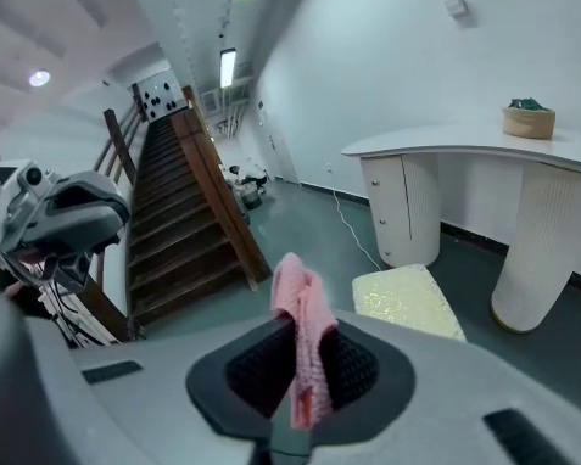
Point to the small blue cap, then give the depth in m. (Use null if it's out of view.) null
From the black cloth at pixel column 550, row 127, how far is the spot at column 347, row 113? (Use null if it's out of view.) null
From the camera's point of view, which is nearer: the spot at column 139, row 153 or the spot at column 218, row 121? Should be the spot at column 139, row 153.
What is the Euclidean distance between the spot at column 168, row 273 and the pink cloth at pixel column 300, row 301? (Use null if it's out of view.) I get 1.897 m.
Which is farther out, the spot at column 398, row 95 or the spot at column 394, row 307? That's the spot at column 398, row 95.
